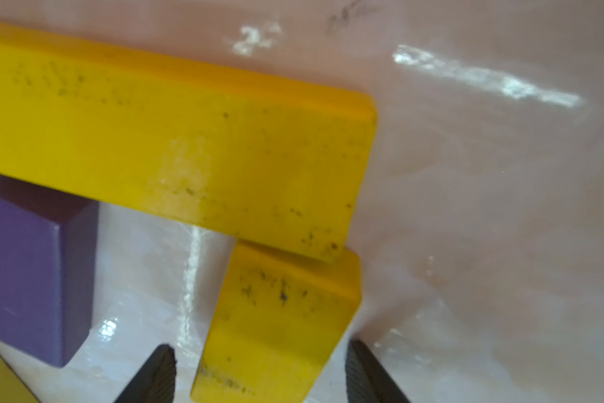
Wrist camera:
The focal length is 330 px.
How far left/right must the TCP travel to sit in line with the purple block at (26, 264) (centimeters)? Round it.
6 centimeters left
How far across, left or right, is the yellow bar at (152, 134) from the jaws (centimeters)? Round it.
2 centimeters left
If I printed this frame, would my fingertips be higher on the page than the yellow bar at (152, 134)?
No
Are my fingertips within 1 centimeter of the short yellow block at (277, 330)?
No
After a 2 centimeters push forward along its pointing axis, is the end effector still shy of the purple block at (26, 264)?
No
